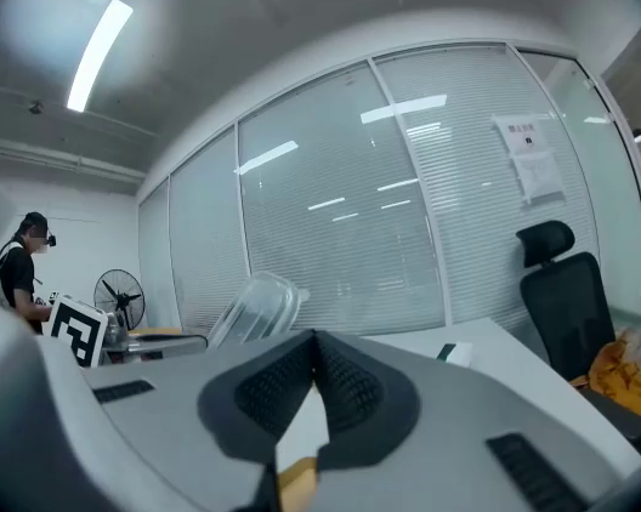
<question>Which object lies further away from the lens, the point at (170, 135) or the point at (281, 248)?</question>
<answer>The point at (170, 135).</answer>
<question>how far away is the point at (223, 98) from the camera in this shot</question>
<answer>1.26 m.</answer>
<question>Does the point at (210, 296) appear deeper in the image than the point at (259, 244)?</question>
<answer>Yes.</answer>
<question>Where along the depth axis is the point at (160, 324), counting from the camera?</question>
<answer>Around 1.71 m.</answer>
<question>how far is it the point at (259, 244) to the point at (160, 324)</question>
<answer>Roughly 1.87 m.</answer>
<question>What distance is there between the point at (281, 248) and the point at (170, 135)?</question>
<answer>It's about 2.29 m.</answer>
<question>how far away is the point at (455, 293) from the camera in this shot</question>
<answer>The camera is 0.75 m from the point at (455, 293).</answer>
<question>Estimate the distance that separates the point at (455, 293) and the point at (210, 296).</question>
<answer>Just about 1.60 m.</answer>
